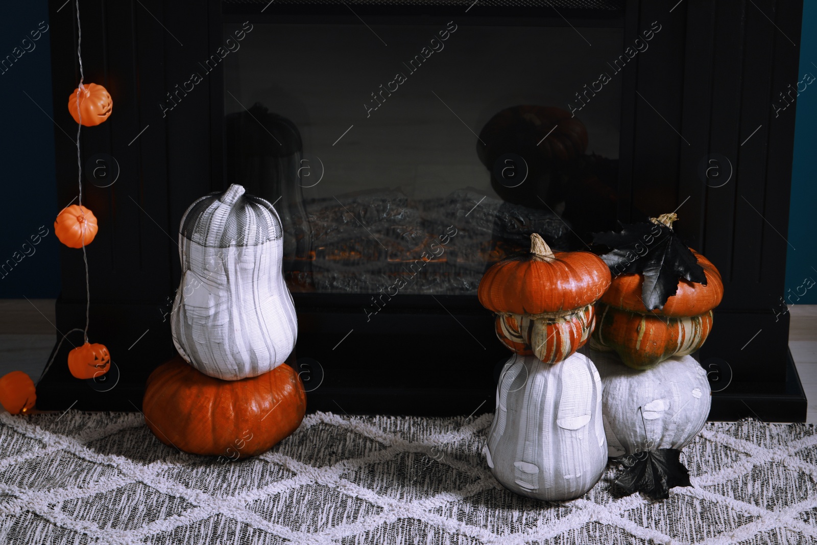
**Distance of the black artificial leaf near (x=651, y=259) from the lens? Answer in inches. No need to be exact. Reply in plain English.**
From the lens, the black artificial leaf near (x=651, y=259) is about 67 inches away.

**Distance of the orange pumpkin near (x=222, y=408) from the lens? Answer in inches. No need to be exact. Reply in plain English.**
From the lens, the orange pumpkin near (x=222, y=408) is about 67 inches away.

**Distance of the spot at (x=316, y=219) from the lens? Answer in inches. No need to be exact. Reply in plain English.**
From the lens, the spot at (x=316, y=219) is about 76 inches away.

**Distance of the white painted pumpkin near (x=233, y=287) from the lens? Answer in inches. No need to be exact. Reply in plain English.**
From the lens, the white painted pumpkin near (x=233, y=287) is about 66 inches away.

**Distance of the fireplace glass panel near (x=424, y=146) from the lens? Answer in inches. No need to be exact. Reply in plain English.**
From the lens, the fireplace glass panel near (x=424, y=146) is about 75 inches away.

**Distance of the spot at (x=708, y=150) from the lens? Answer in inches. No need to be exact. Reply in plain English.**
From the lens, the spot at (x=708, y=150) is about 73 inches away.

